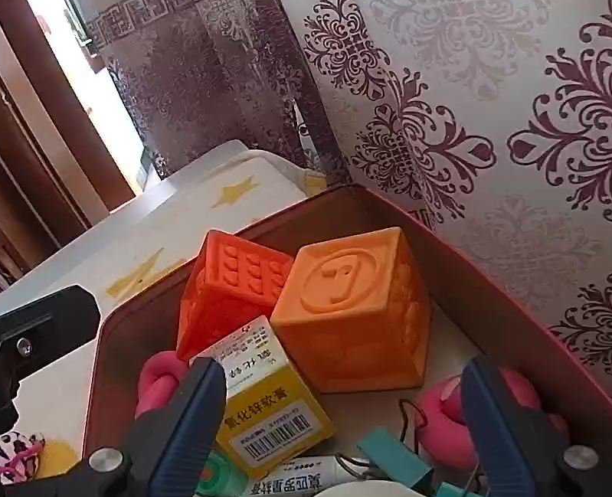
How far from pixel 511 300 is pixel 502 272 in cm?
14.1

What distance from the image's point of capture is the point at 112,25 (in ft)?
1.797

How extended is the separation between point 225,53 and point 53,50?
2171 mm

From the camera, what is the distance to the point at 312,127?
0.669 metres

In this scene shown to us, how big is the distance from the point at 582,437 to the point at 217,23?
22.80 inches

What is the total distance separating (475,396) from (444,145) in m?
0.172

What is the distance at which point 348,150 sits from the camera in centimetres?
61.0

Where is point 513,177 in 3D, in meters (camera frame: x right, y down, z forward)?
(0.109, -0.038, 0.228)

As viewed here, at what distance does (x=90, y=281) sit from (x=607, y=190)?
477 millimetres

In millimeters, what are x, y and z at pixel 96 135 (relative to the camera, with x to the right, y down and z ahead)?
(-1180, -623, 2404)

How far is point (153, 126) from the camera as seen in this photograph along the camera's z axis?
25.57 inches

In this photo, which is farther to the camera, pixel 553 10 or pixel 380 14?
pixel 380 14

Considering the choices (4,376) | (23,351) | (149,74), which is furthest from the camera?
(149,74)

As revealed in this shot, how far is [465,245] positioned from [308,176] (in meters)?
0.298

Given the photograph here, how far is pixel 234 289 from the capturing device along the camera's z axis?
217 millimetres

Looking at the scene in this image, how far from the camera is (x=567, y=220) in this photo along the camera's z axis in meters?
0.236

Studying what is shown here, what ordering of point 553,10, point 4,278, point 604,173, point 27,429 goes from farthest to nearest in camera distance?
point 4,278
point 27,429
point 604,173
point 553,10

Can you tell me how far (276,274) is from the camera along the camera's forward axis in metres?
0.250

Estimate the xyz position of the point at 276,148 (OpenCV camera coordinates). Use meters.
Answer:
(-0.041, -0.139, 0.645)

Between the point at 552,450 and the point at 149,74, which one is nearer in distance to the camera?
the point at 552,450

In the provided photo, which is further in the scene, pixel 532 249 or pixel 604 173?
pixel 532 249

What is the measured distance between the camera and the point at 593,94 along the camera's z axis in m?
0.186

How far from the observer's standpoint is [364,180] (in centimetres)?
63.0
